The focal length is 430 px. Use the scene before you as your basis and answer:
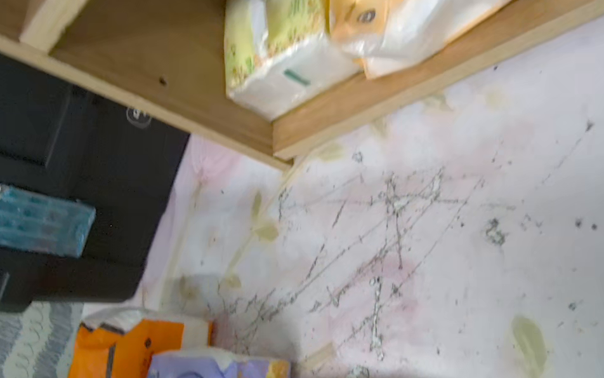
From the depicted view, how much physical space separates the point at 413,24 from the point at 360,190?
0.106 m

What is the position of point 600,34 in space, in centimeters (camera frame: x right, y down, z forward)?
(14.4, -6.9, 19.0)

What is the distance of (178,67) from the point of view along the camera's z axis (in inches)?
11.36

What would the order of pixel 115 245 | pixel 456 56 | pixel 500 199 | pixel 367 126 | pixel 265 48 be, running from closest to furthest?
pixel 500 199 < pixel 456 56 < pixel 265 48 < pixel 367 126 < pixel 115 245

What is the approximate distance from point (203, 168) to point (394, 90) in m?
0.243

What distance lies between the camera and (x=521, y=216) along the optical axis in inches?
7.66

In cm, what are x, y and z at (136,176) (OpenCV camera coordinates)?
(-15.8, -0.9, 45.0)

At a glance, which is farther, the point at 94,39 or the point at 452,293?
the point at 94,39

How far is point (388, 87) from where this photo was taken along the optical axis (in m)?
0.256

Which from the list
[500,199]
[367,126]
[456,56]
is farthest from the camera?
[367,126]

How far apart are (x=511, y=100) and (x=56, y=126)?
362 millimetres

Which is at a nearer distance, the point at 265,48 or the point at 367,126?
the point at 265,48

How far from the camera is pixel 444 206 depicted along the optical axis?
0.750 feet

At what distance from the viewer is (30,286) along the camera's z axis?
1.335 ft

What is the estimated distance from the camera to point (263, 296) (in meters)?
0.324

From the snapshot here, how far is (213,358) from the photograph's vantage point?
0.850 ft

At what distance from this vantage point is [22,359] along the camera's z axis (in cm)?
57.8

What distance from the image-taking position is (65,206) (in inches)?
16.06

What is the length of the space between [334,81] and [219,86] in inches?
3.19

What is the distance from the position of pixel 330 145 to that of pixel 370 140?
37mm

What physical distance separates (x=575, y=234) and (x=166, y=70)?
9.65 inches

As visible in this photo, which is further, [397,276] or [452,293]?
[397,276]

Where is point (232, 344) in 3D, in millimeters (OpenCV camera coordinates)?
(-52, 113, 335)
